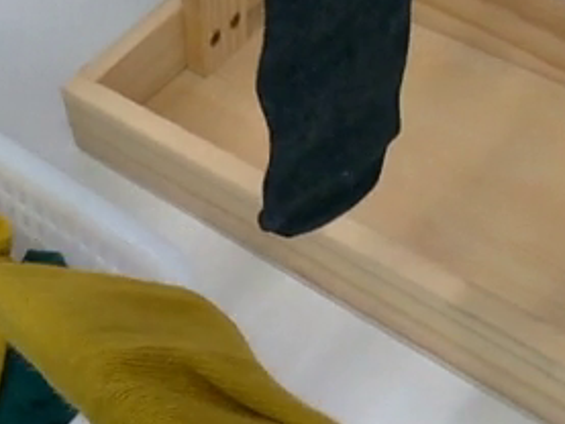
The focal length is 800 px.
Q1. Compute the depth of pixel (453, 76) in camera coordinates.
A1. 54.5 cm.

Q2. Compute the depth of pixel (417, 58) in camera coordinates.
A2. 55.6 cm.

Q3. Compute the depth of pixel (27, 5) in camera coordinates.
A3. 60.3 cm.

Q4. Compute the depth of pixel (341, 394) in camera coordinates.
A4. 40.1 cm.

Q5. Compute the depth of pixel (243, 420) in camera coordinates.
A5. 10.2 cm.

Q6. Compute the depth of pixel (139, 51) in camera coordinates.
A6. 49.9 cm.

